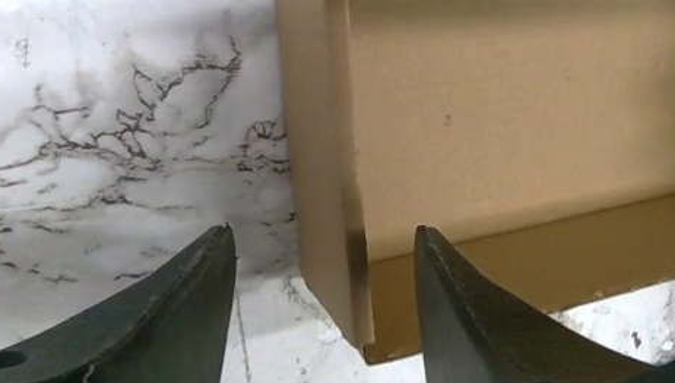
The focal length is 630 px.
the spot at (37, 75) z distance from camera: 6.3 inches
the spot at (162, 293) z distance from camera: 4.0 inches
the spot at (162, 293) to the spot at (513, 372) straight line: 2.3 inches
